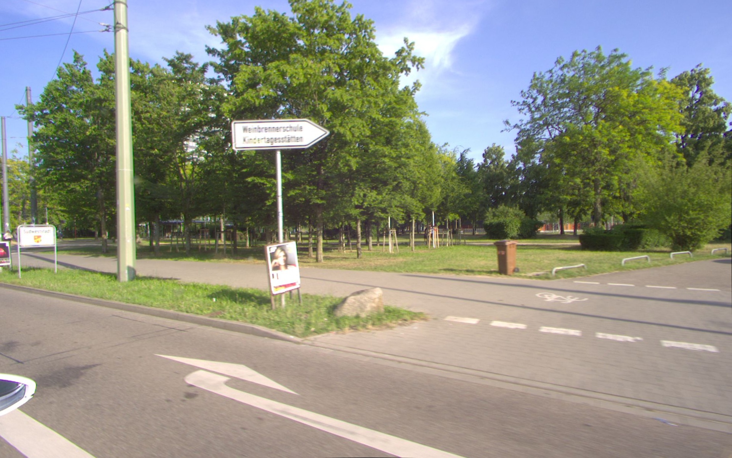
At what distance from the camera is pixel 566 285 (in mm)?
8548

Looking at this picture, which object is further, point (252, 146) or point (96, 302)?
point (96, 302)

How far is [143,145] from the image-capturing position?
57.9 ft

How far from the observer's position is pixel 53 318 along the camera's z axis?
7020 millimetres

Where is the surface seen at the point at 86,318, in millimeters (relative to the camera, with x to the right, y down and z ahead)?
(-5266, 1482, 7050)

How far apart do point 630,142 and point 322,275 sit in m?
20.8

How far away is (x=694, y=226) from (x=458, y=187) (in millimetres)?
15124

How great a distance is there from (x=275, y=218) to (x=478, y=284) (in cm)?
969

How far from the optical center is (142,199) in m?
20.5

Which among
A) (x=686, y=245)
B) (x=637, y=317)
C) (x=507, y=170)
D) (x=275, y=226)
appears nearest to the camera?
(x=637, y=317)

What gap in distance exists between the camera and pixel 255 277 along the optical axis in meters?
11.2

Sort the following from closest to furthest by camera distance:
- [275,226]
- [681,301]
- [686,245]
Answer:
[681,301] → [275,226] → [686,245]

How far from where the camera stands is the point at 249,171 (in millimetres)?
14215

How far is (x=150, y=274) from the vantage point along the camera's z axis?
12.1m

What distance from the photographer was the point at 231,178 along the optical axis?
558 inches

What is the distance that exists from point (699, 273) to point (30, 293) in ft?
60.6

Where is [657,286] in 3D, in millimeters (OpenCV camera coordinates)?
(6501, 1081, 8377)

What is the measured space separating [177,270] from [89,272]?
2795mm

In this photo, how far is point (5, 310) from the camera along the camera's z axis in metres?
7.94

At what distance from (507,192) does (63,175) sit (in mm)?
45122

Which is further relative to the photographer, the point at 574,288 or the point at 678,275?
the point at 678,275

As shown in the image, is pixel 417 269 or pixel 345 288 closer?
pixel 345 288

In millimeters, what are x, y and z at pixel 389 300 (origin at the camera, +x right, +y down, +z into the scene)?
(478, 1257, 7619)
